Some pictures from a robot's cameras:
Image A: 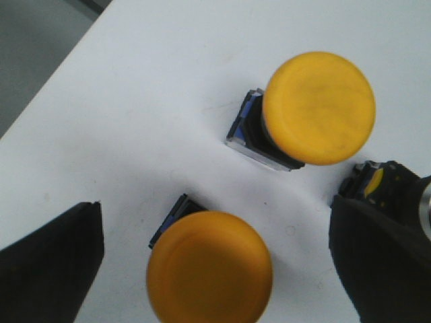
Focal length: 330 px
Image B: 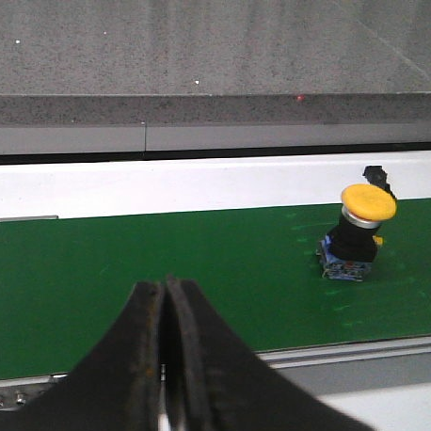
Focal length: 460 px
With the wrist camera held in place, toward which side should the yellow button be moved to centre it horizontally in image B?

left

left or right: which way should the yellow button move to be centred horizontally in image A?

left

